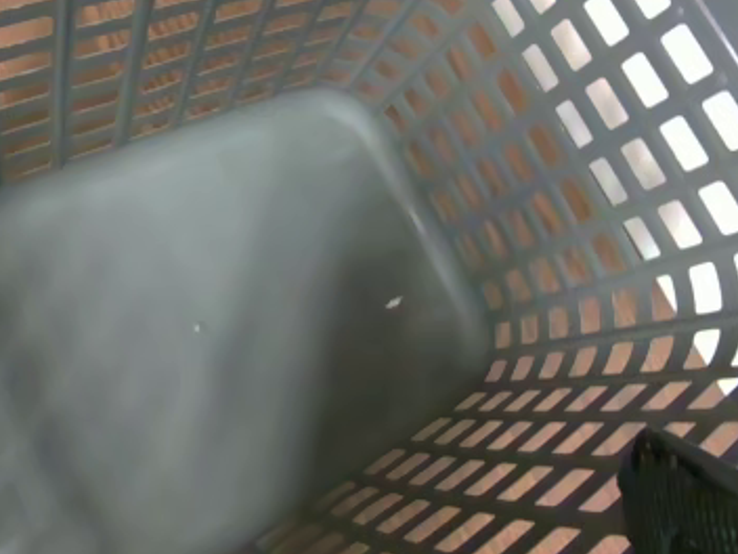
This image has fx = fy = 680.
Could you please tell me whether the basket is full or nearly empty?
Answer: The basket is empty apart from a couple of tiny pale specks on its bottom.
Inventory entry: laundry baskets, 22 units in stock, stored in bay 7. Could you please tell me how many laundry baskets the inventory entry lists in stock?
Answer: The entry lists 22 units in stock.
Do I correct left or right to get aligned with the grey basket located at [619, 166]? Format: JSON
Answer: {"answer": "right"}
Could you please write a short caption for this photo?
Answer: A view down into a grey plastic basket with lattice sides.
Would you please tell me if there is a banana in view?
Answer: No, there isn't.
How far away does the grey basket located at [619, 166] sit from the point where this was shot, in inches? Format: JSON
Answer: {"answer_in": 14.0}
